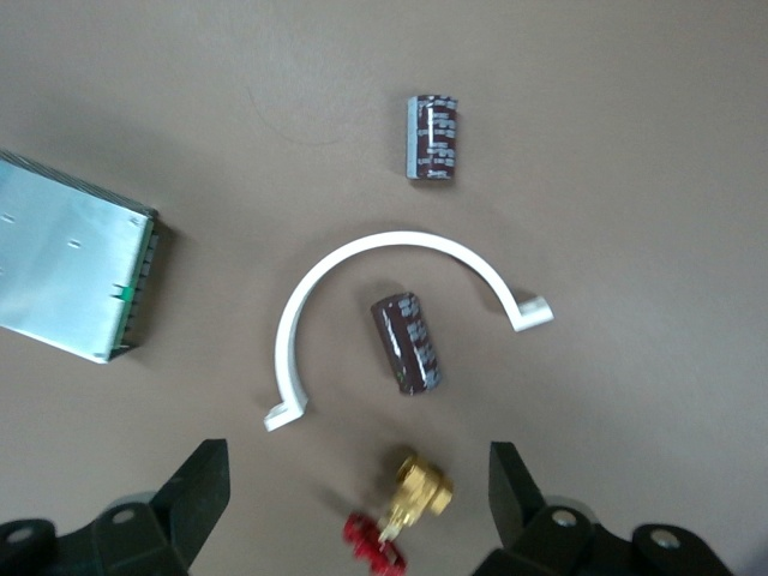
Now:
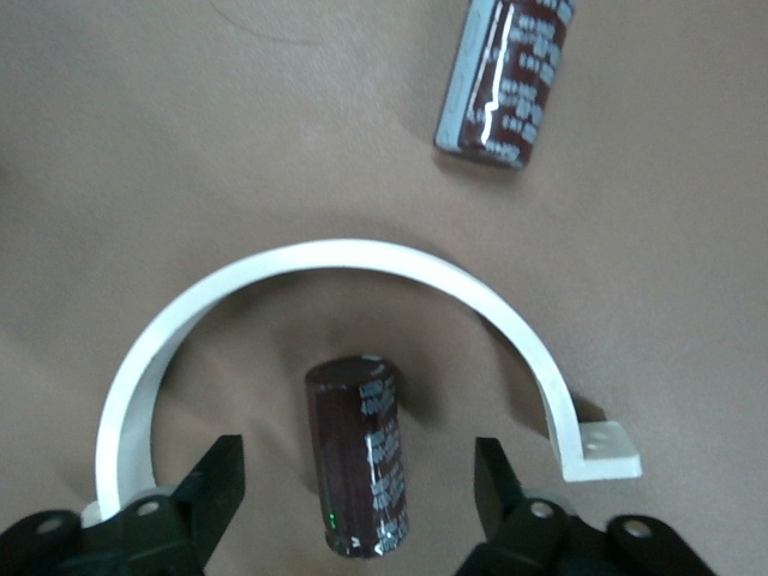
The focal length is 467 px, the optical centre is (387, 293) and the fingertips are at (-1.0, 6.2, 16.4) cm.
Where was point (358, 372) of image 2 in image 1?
[396, 297]
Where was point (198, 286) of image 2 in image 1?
[307, 275]
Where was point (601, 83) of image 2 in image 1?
[485, 126]
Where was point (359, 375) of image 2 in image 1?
[397, 298]
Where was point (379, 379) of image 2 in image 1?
[408, 298]
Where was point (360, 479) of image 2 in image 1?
[408, 349]
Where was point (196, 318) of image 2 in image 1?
[309, 292]
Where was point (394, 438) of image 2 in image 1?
[423, 329]
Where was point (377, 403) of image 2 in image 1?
[409, 310]
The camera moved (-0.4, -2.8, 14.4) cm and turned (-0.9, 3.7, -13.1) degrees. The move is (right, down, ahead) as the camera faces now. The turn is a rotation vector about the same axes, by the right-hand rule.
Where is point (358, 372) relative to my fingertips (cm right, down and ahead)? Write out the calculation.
Same point in image 1: (396, 297)
Lens distortion: small
Corrected for the turn = (396, 297) rotated by (0.9, -3.7, 13.1) degrees = (366, 288)
Disparity in y = 288 - 372 = -84 px
Pixels from centre = 288 - 293 = -5 px
Depth = (focal length * move down - pixels from centre * move ahead) / disparity = (467 * (-2.8) - (-5) * 14.4) / (-84) = (-1307.6 - (-72)) / (-84) = -1235.6 / (-84) = 14.7 cm
Right of the camera = (x - centre x) * depth / focal length = (358 - 387) * 14.7 / 467 = -0.9 cm
Down from the camera = (y - centre y) * depth / focal length = (372 - 293) * 14.7 / 467 = 2.5 cm
Offset = (right, down, depth) - fingertips = (-0.9, 2.5, 14.7) - (-1.0, 6.2, 16.4) = (0.1, -3.7, -1.7) cm
Between the fingers? no
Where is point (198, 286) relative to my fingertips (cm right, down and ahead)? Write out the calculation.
Same point in image 1: (307, 275)
Lens distortion: small
Corrected for the turn = (307, 275) rotated by (0.9, -3.7, 13.1) degrees = (283, 246)
Disparity in x = 283 - 198 = 85 px
Pixels from centre = 283 - 387 = -104 px
Depth = (focal length * move right - pixels from centre * move ahead) / disparity = (467 * (-0.4) - (-104) * 14.4) / 85 = (-186.8 - (-1497.6)) / 85 = 1310.8 / 85 = 15.4 cm
Right of the camera = (x - centre x) * depth / focal length = (198 - 387) * 15.4 / 467 = -6.2 cm
Down from the camera = (y - centre y) * depth / focal length = (286 - 293) * 15.4 / 467 = -0.2 cm
Offset = (right, down, depth) - fingertips = (-6.2, -0.2, 15.4) - (-1.0, 6.2, 16.4) = (-5.2, -6.4, -1.0) cm
Between the fingers? no
